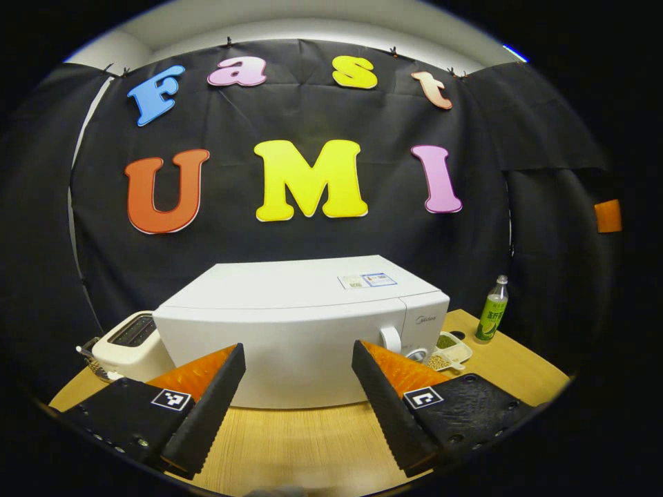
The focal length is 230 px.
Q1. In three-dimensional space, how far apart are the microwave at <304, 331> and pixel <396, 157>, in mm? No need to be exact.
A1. 694

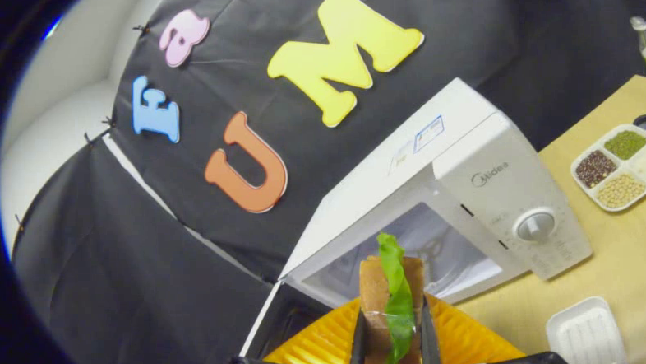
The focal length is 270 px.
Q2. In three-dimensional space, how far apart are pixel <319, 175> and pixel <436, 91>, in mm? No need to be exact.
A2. 421

